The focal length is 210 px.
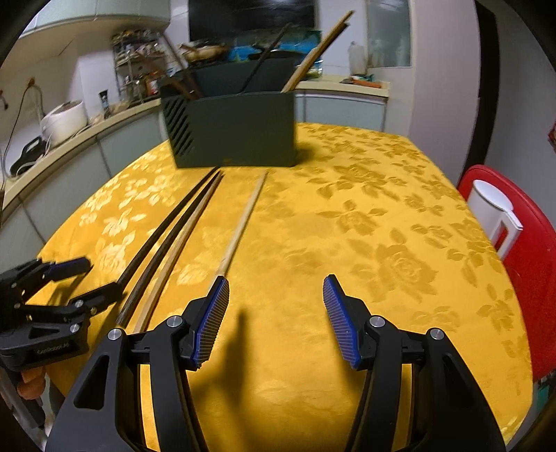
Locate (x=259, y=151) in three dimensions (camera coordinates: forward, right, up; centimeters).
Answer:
(30.1, -2.4, 11.3)

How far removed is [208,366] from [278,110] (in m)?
0.29

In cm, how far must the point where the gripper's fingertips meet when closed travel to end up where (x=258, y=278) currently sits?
3.8

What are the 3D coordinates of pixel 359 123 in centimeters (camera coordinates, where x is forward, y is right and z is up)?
(86.9, 39.3, 49.1)

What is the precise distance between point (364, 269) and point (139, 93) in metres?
1.50

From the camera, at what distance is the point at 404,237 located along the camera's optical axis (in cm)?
18.9

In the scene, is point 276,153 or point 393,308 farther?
point 276,153

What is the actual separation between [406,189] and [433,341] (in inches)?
10.09

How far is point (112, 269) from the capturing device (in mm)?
170

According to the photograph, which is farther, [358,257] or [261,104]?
[261,104]

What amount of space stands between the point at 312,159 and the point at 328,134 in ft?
0.54

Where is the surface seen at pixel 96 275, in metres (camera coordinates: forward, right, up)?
(0.163, -0.190, -0.050)

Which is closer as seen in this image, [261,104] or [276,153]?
[261,104]

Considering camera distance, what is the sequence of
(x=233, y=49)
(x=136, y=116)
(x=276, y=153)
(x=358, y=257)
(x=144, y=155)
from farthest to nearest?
1. (x=233, y=49)
2. (x=136, y=116)
3. (x=144, y=155)
4. (x=276, y=153)
5. (x=358, y=257)

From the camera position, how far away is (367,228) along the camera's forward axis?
0.20 metres

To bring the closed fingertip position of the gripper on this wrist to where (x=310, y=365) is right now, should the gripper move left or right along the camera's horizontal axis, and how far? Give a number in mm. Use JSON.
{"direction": "right", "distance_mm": 20}

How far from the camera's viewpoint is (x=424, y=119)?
0.56m

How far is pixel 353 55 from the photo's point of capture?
95.6 centimetres

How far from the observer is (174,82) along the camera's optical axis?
22.6 cm

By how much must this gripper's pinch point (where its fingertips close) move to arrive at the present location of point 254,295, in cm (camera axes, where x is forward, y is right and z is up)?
(2.4, -1.7, -1.3)

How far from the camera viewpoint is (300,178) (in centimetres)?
28.5

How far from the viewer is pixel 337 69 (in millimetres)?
1116

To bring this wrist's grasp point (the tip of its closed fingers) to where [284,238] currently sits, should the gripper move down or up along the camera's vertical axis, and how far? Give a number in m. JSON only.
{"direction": "up", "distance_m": 0.027}

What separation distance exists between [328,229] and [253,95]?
19.8 cm

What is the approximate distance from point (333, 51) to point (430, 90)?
2.958ft

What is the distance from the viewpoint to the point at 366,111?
2.691ft

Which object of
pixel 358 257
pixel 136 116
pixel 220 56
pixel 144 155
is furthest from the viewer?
pixel 220 56
